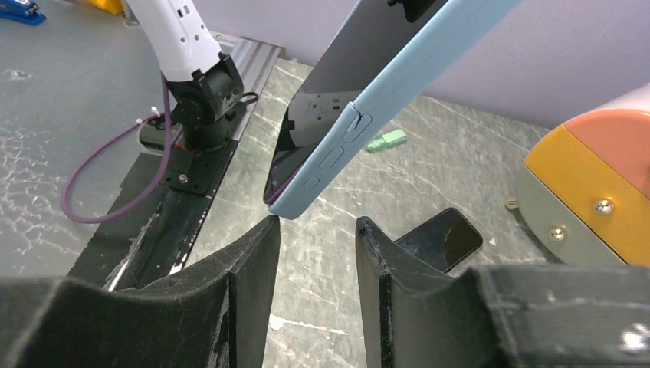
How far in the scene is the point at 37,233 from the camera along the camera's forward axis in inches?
15.96

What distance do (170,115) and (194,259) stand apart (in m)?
0.19

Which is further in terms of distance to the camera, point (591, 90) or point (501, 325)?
point (591, 90)

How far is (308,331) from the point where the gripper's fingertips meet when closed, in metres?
0.30

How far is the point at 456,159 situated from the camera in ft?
2.04

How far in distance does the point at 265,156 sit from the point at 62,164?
284 millimetres

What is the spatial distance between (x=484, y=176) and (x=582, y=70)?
292 mm

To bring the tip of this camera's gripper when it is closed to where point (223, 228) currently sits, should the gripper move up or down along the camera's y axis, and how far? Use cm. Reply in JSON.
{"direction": "down", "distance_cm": 4.5}

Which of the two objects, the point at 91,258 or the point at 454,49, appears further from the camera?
the point at 91,258

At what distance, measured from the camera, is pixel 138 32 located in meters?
0.66

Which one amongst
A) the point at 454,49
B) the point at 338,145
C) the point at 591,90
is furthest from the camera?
the point at 591,90

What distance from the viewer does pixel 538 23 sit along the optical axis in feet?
1.92

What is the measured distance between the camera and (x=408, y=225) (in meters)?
0.52

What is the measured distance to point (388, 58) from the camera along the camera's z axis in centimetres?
9.3

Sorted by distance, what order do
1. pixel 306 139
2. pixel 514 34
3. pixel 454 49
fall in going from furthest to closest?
pixel 514 34
pixel 306 139
pixel 454 49

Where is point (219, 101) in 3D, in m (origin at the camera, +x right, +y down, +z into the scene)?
(-0.143, -0.104, 0.426)

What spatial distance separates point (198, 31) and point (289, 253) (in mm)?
299

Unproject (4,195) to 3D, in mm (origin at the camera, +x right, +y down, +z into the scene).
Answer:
(-423, 16, 426)

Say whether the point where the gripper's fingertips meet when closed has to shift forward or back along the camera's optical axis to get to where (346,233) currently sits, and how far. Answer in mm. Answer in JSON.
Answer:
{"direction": "forward", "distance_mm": 339}

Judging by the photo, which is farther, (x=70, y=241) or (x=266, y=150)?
(x=266, y=150)

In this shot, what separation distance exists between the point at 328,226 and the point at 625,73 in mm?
644

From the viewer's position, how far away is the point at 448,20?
0.237 ft

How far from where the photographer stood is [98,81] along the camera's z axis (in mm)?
564

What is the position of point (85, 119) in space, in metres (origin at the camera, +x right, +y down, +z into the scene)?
(-0.384, -0.099, 0.514)

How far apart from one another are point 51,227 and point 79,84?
0.886 feet

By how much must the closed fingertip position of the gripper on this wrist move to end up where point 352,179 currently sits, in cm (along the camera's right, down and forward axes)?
(4.1, -2.3, 39.8)

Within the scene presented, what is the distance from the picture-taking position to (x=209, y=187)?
486 mm
